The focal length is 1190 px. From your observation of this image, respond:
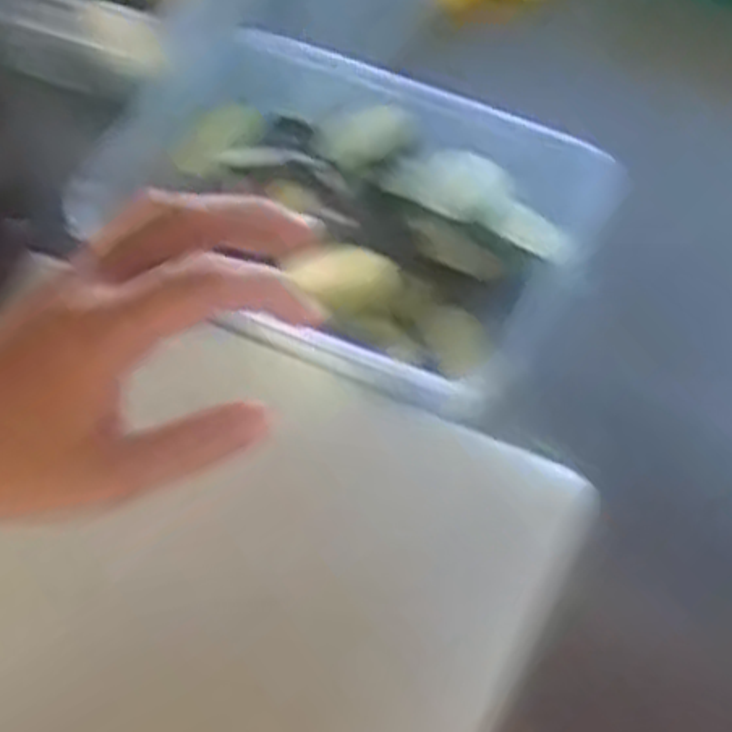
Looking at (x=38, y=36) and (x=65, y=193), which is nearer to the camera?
(x=65, y=193)

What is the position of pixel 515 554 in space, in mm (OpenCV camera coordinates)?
(64, 81, 511)

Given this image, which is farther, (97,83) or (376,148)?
(97,83)

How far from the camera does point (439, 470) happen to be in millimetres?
505

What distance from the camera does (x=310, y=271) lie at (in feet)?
1.803

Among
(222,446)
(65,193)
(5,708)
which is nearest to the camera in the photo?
(222,446)

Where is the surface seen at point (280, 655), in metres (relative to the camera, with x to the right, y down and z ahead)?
(-0.036, 0.121, 0.503)

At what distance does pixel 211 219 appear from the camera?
1.250 feet

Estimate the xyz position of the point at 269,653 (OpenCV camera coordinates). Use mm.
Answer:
(-40, 120, 502)

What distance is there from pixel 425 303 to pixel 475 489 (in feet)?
0.345

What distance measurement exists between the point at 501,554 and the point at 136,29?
33.3 cm

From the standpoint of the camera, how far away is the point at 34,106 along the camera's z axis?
0.618 meters

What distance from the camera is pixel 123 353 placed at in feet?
1.206

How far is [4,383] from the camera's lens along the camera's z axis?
1.193 feet

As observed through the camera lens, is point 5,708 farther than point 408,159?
No

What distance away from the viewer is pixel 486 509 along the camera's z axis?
1.672ft

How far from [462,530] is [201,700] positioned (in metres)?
0.130

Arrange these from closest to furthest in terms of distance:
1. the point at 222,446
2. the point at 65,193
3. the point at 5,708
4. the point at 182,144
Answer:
the point at 222,446 < the point at 5,708 < the point at 65,193 < the point at 182,144

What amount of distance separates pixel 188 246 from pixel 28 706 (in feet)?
0.709

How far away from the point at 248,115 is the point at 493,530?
24.7 cm

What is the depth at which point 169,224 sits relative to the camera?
375 mm

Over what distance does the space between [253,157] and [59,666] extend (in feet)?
0.838

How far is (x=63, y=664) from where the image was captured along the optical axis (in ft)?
1.583
